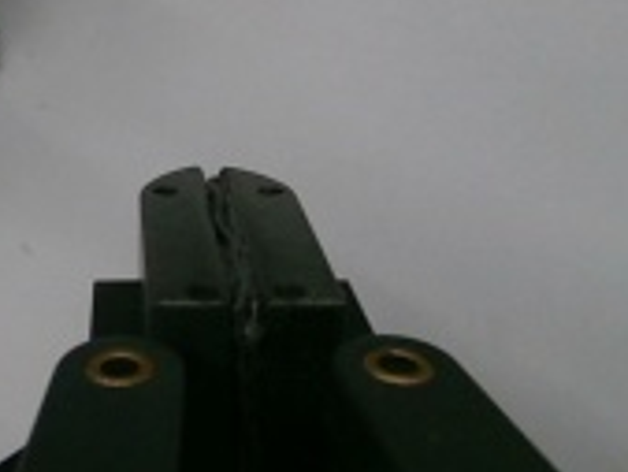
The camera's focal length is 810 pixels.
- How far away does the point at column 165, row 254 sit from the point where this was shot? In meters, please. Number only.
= 0.087
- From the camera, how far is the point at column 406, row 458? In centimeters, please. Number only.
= 6.3
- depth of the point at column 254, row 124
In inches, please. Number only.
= 8.3
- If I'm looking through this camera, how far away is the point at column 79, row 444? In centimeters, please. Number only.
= 6.1
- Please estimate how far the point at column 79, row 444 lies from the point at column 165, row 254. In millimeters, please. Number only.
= 30
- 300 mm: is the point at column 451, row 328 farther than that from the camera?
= Nope
